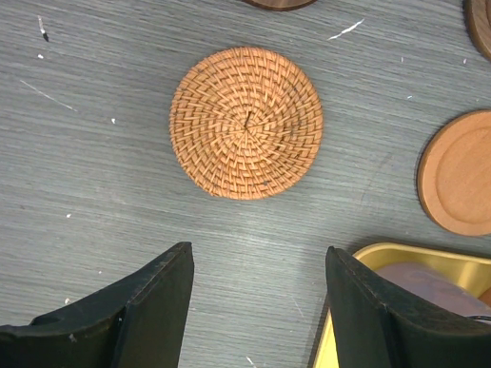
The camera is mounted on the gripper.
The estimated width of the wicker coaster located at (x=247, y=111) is 10 cm.
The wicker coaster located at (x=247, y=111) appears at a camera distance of 24 cm.
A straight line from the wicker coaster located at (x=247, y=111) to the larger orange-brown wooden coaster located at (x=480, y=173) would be 17 cm long.
